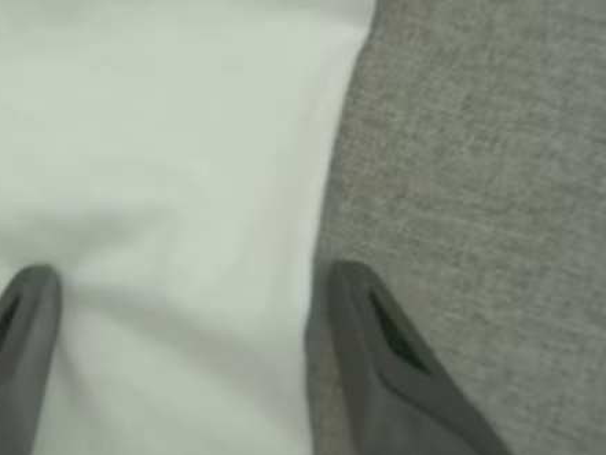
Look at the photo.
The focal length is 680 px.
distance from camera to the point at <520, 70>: 114 mm
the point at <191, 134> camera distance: 103 mm
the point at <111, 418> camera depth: 89 mm
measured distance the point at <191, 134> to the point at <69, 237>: 24 mm
